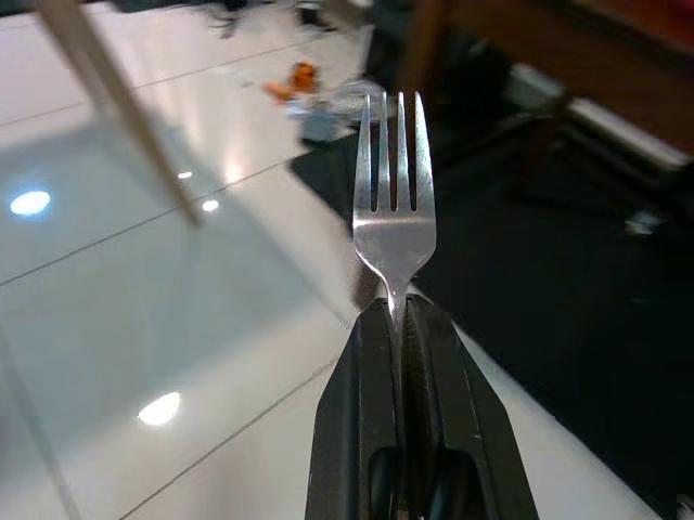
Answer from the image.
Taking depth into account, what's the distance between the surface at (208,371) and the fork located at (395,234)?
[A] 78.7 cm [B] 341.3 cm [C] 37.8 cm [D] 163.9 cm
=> A
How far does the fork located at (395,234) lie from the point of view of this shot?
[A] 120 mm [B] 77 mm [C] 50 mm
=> A
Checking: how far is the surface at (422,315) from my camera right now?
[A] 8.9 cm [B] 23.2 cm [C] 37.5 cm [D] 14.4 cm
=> A
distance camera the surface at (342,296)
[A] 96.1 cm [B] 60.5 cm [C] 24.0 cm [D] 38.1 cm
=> A
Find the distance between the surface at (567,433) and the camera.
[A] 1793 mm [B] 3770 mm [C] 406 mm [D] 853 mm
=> D
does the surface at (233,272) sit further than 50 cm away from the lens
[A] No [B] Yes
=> B
